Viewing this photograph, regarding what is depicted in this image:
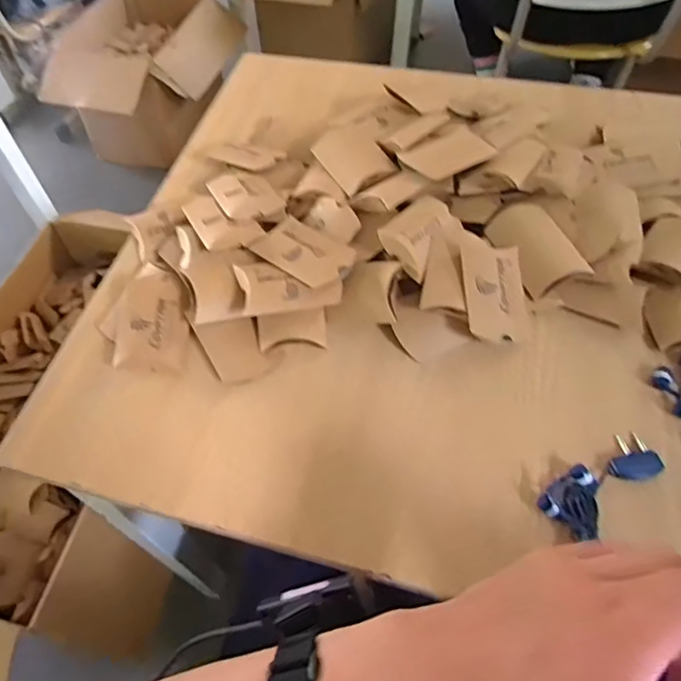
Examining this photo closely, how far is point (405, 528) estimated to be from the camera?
1.266ft

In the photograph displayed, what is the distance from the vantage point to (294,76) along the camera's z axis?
64.8 cm

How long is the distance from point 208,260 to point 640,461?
366 mm

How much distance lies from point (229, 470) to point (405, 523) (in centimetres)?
13.1

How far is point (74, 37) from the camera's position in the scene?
1.44 m

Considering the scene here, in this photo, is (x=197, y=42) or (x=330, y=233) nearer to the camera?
(x=330, y=233)

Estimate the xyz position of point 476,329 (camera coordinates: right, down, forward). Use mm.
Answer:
(109, -11, 444)

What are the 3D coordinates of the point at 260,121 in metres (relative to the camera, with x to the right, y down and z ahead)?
(-0.095, -0.260, 0.603)

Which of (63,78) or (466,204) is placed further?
(63,78)

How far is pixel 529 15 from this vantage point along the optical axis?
3.784ft

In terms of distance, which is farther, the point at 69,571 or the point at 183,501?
the point at 69,571

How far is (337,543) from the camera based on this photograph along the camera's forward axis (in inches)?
14.98

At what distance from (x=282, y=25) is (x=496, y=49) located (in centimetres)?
71.0

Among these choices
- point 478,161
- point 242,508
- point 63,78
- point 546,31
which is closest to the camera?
point 242,508

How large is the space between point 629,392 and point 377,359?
19.8 cm

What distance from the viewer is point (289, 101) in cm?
62.4

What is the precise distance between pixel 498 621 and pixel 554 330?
265 mm

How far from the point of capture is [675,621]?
0.747 ft

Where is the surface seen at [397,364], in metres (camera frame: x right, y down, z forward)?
(0.045, 0.018, 0.442)

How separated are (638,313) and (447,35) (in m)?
1.90

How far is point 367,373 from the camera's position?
1.437 feet

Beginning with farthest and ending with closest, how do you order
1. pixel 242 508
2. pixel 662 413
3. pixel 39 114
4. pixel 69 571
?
pixel 39 114, pixel 69 571, pixel 662 413, pixel 242 508

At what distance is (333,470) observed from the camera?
40.2cm
